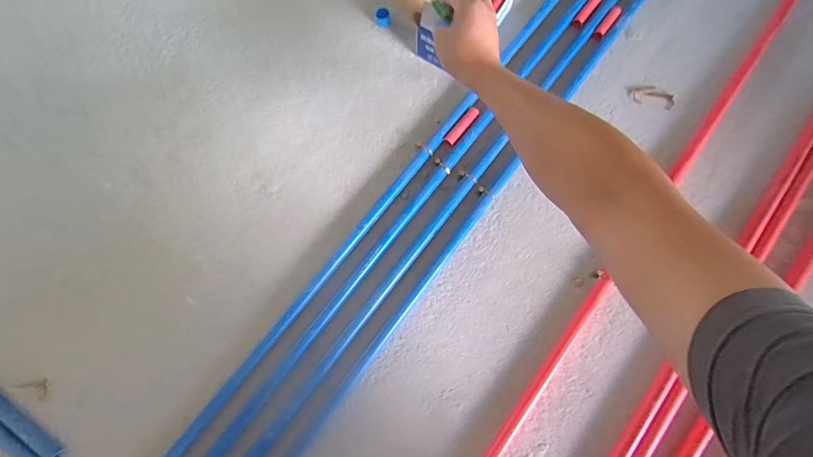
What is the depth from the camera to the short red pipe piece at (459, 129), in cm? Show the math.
Opposite edges: (477, 108), (446, 144)
True size across the view ≈ 7.9 cm
Apparent size = √((477 − 446)² + (144 − 108)²) = 48 px
Focal length ≈ 370 px
Depth = focal length × true size ÷ apparent size = 370 × 7.9 ÷ 48 = 60.9 cm
